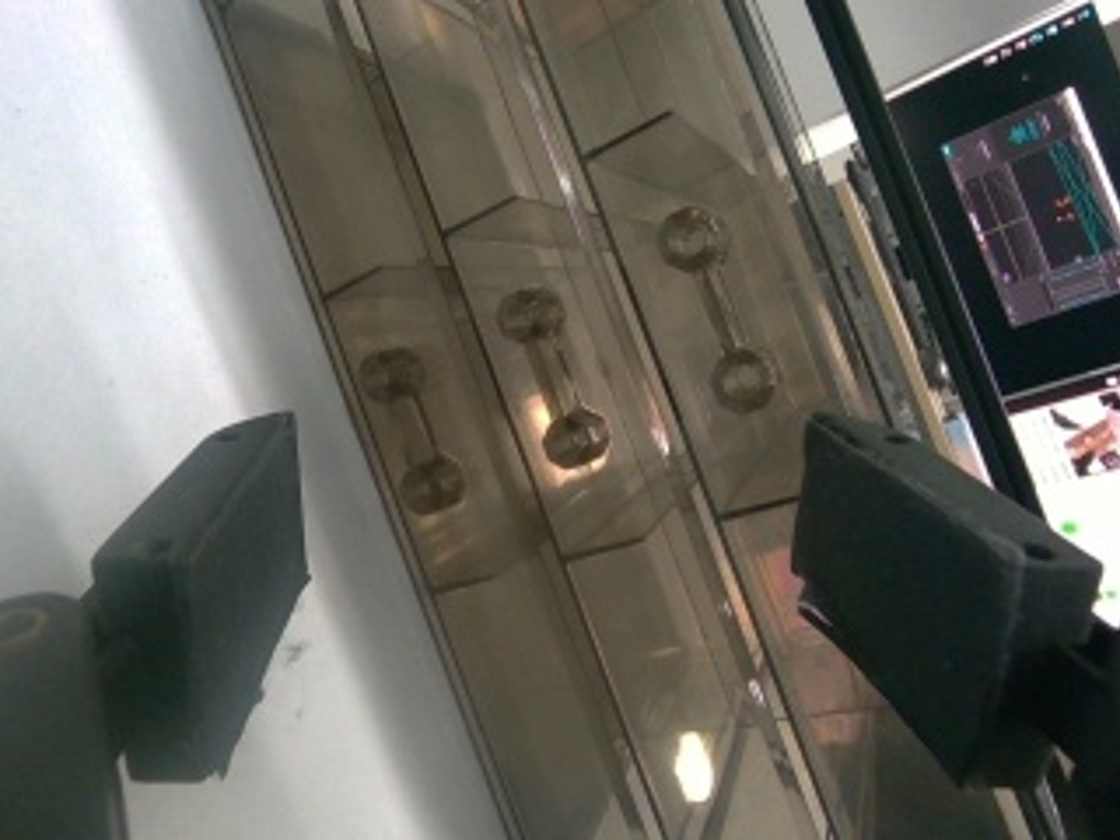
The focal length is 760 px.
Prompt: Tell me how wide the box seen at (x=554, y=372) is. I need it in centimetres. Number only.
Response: 2.7

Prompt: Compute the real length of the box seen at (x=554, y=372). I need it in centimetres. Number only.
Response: 6.9

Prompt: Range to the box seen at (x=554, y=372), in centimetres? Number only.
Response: 14.8

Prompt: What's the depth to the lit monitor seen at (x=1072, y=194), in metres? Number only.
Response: 1.305

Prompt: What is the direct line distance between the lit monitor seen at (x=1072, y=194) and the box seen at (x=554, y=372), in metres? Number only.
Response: 1.580

